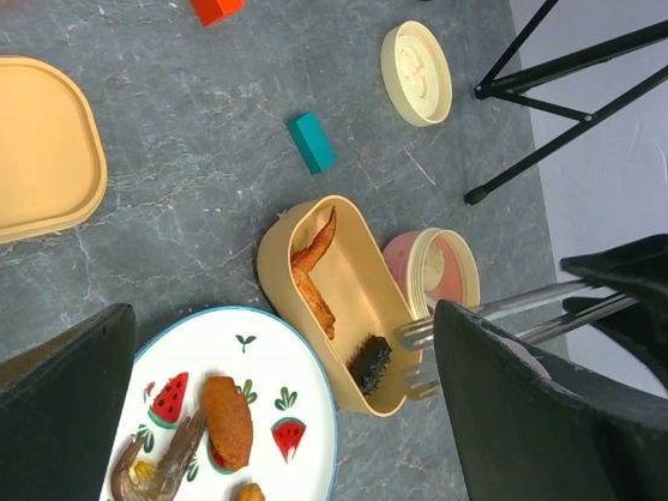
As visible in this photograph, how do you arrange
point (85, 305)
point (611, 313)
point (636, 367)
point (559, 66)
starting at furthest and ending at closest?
point (636, 367) > point (559, 66) > point (611, 313) > point (85, 305)

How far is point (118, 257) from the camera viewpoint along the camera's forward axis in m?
0.318

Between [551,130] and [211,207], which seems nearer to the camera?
[211,207]

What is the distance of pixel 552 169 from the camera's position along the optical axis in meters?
0.900

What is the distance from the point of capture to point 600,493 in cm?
7.2

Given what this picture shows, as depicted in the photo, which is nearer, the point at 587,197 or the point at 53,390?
the point at 53,390

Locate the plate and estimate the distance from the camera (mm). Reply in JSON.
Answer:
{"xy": [301, 360], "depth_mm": 406}

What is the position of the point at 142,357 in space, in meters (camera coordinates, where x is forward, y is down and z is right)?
(0.305, 0.065, -0.117)

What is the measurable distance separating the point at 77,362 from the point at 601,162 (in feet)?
2.971

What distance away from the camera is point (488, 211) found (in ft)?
2.375

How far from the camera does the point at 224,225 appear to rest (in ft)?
1.261

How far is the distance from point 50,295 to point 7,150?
0.084 m

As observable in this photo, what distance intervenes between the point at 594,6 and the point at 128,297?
0.858m

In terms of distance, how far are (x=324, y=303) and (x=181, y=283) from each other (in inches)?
4.78

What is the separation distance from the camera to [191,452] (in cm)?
32.6

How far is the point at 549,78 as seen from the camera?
0.676 meters

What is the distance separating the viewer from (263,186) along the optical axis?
0.418m

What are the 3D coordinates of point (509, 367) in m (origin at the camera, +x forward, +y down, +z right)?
(0.100, 0.022, 0.032)
